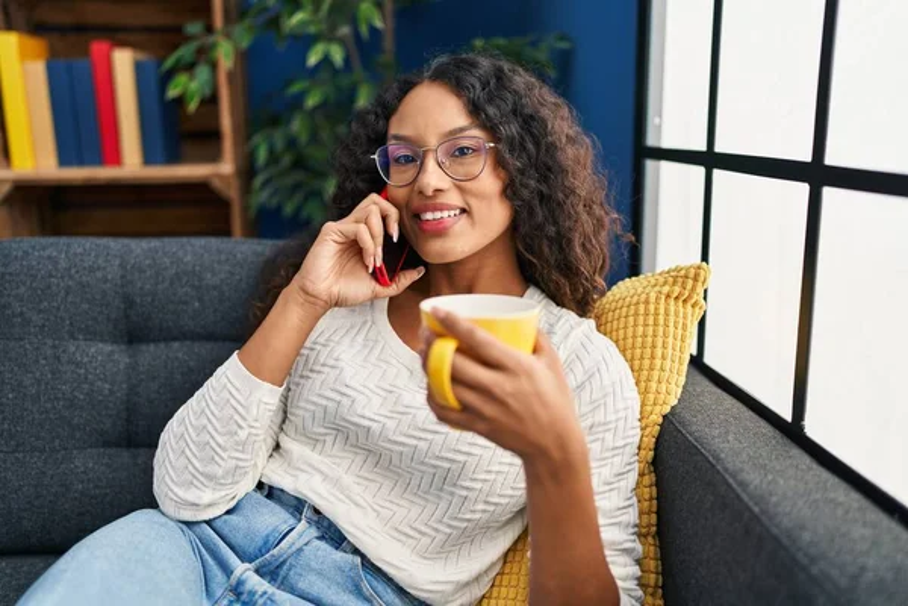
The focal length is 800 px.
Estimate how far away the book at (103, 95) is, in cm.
225.8
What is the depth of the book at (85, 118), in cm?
226.4
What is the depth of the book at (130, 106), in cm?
226.8
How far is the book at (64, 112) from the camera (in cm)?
225.4
